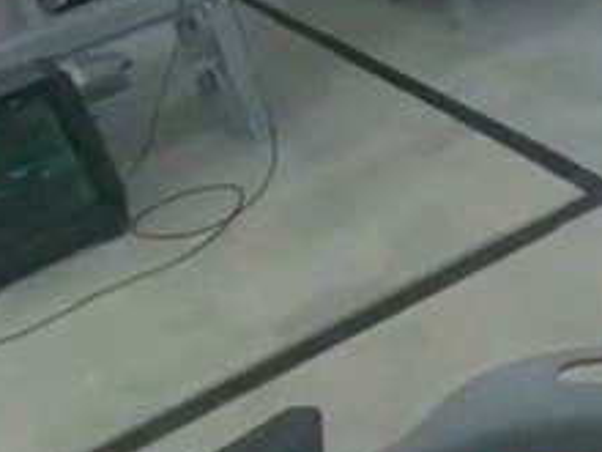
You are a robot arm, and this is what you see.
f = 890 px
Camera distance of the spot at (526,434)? 0.22 m
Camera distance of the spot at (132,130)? 3.38 m
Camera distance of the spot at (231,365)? 2.01 m
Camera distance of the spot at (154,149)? 3.18 m
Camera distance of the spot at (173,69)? 3.76 m
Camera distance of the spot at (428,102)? 2.83 m
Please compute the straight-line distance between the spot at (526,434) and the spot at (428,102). 2.68 m
